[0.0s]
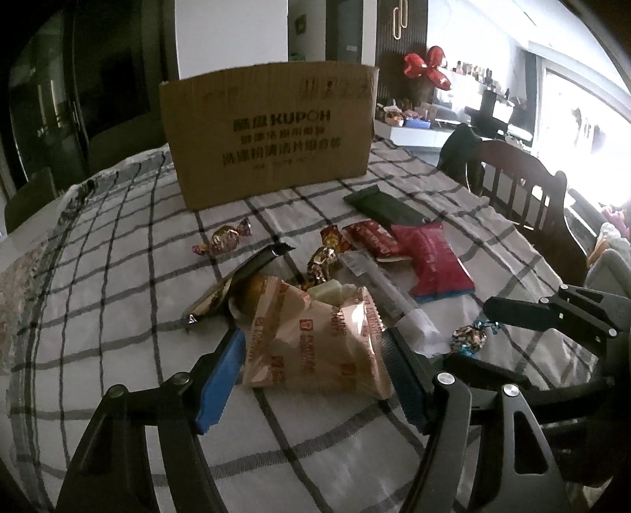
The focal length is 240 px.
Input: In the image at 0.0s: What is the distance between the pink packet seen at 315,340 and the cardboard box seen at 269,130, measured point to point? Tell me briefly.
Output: Estimated: 202 millimetres.
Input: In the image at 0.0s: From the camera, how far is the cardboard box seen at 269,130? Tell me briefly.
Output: It's about 210 millimetres away.
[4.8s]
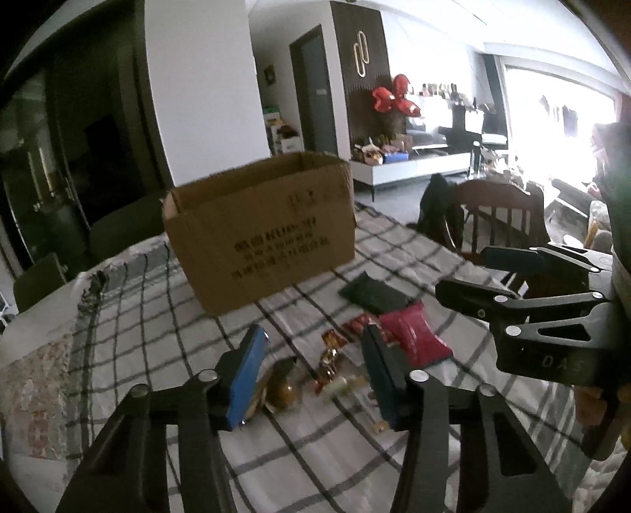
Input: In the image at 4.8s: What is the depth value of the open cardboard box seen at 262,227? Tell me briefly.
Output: 263 millimetres or so.
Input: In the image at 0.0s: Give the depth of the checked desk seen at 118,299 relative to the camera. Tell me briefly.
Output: The camera is 161 millimetres from the checked desk seen at 118,299.
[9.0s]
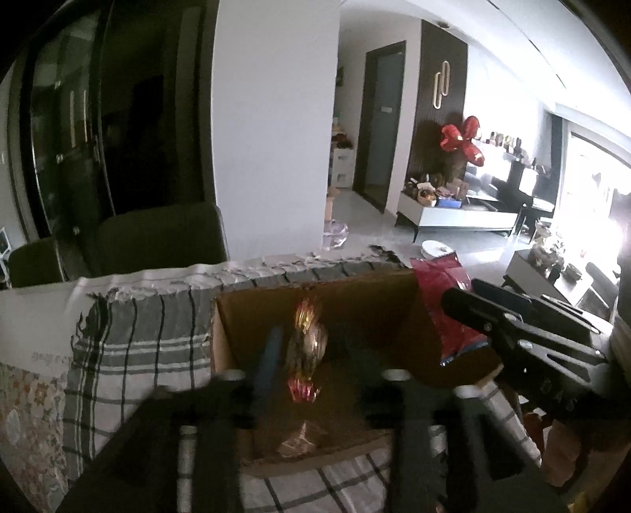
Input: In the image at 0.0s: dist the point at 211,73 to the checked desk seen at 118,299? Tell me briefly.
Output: About 213 millimetres, straight-line.
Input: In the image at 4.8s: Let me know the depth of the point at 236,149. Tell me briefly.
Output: Somewhere near 1214 millimetres.
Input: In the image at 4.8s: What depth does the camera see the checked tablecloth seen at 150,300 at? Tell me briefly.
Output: About 346 millimetres.
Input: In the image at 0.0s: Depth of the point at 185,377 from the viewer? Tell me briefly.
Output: The point at 185,377 sits about 70 millimetres away.
